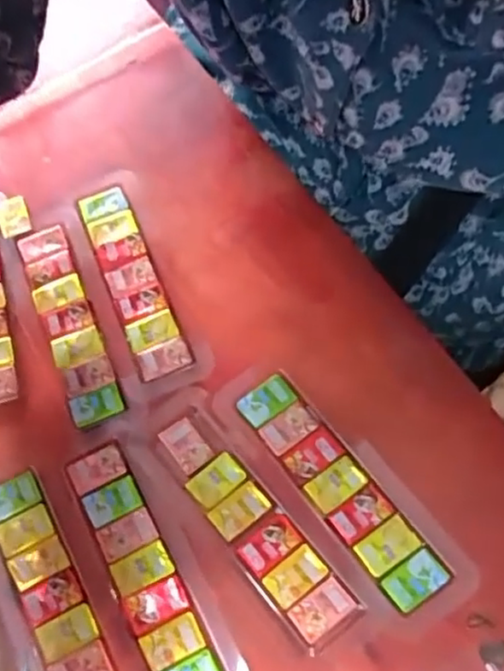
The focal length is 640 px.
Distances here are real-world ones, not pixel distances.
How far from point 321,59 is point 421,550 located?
0.208 meters

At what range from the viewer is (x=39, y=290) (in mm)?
341

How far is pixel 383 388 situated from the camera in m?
0.316

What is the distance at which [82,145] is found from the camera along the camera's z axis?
390mm

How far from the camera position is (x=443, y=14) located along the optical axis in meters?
0.247

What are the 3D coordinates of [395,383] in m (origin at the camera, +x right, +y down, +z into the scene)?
(0.070, 0.024, 0.318)

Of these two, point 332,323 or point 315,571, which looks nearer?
point 315,571

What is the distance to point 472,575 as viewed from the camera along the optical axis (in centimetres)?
26.3

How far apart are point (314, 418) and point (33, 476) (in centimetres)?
13.5

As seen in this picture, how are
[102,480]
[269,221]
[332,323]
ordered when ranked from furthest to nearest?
[269,221] → [332,323] → [102,480]

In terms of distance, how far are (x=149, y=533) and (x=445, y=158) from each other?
206mm

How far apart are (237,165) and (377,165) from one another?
0.267 ft

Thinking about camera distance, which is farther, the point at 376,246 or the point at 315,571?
the point at 376,246

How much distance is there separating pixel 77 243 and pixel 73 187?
4.0 centimetres

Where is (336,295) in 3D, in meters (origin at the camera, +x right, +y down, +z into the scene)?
(0.043, -0.020, 0.342)

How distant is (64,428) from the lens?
1.013 feet

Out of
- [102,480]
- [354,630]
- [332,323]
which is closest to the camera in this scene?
[354,630]

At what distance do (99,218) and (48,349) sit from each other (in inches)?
3.16

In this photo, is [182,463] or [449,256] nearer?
[182,463]

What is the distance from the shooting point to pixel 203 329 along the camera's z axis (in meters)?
0.326

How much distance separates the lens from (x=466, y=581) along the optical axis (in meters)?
0.262

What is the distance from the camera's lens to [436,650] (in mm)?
254

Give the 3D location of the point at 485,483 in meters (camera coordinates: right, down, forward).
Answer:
(0.106, 0.068, 0.291)
